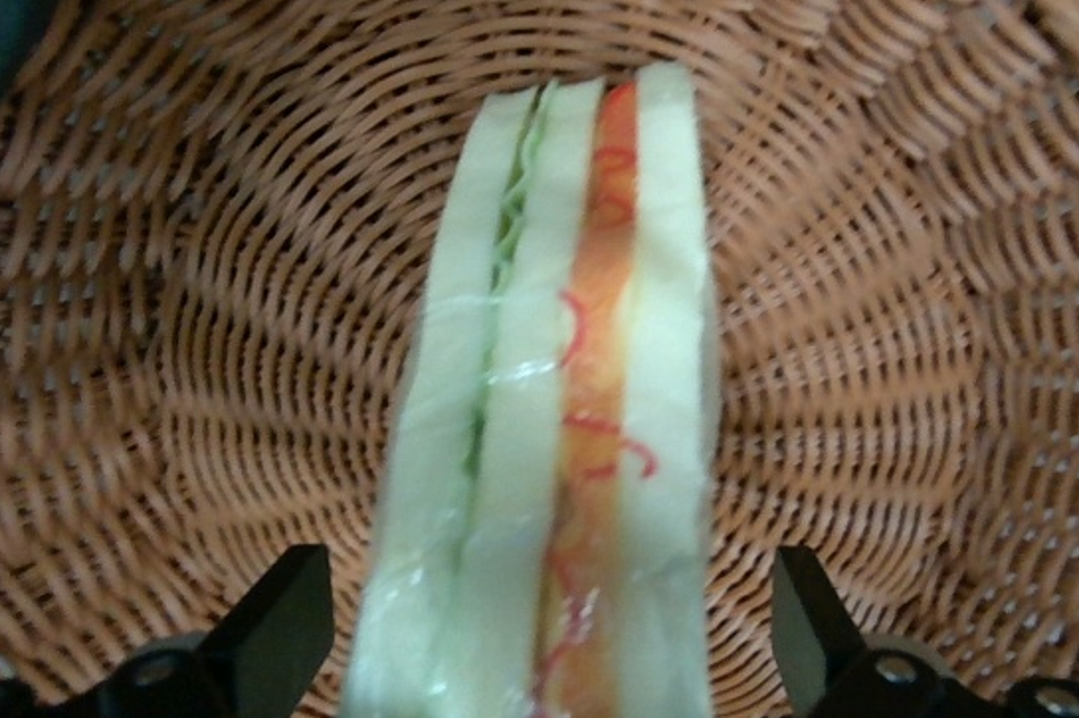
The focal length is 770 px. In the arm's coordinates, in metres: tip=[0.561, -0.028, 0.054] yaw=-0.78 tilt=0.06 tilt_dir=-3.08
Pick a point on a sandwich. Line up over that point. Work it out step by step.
Sandwich: pixel (553, 479)
Spot straight below the gripper: (574, 479)
Error right in the image: about 0.004 m
Error up in the image: about 0.037 m
Image right, in the arm's axes = (cos(yaw), sin(yaw)) = (cos(-0.78), sin(-0.78)) = (0.711, -0.703)
Image up, in the arm's axes = (-sin(yaw), cos(yaw)) = (0.703, 0.711)
Move = error right * image right + error up * image up = 0.004 * (0.711, -0.703) + 0.037 * (0.703, 0.711) = (0.029, 0.023) m
Target = tip + move = (0.561, -0.028) + (0.029, 0.023) = (0.590, -0.005) m
Length of the move = sqrt(0.029^2 + 0.023^2) = 0.037 m
Already lined up (within 0.02 m)? 0.037 >= 0.02, so no
